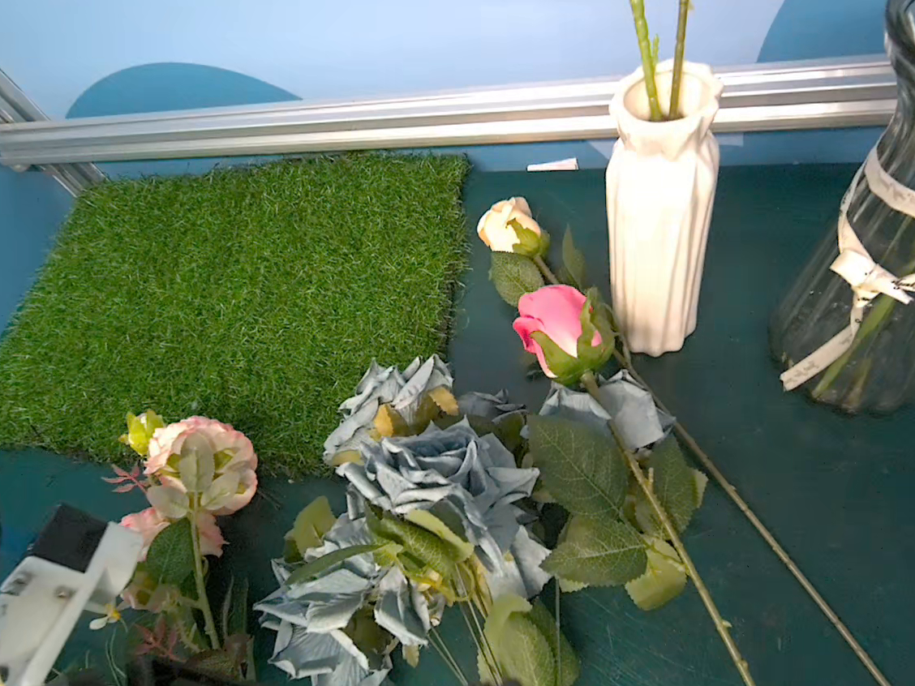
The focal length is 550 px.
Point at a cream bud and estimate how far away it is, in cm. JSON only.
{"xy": [511, 223], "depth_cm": 43.7}
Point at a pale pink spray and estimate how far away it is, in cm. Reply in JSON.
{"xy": [199, 465], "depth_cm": 38.0}
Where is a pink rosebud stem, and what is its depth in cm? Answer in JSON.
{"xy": [552, 320], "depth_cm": 33.0}
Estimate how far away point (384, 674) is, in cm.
32.9
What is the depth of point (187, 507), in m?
0.38
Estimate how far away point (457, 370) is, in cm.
44.0
